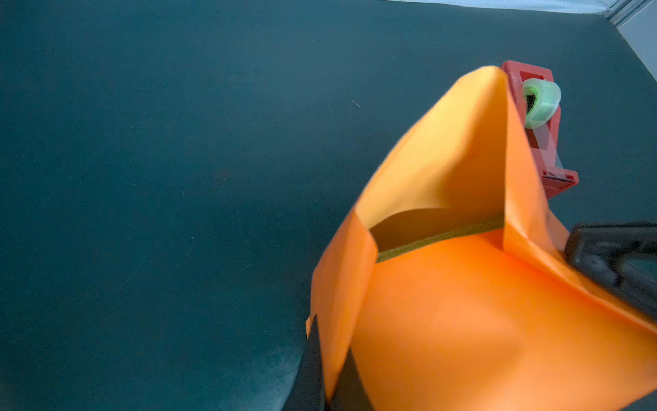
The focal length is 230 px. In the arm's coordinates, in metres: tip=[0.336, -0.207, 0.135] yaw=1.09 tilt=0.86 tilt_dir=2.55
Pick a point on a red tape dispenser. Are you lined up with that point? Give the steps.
Red tape dispenser: at (548, 149)
Going straight down, the gripper lands at: (303, 314)
Offset right in the picture: about 0.247 m
Offset up in the picture: about 0.145 m
Picture right, in the arm's axes = (cos(yaw), sin(yaw)) = (cos(1.09), sin(1.09)) = (0.462, 0.887)
Picture up, in the arm's axes = (-sin(yaw), cos(yaw)) = (-0.887, 0.462)
Move = offset right * picture right + offset up * picture up = 0.247 * (0.462, 0.887) + 0.145 * (-0.887, 0.462) = (-0.015, 0.286) m
Goal = tip + move = (0.336, -0.207) + (-0.015, 0.286) = (0.321, 0.079) m
Length of the move = sqrt((-0.015)^2 + 0.286^2) = 0.286 m
Lined up (within 0.02 m)? 0.286 >= 0.02, so no
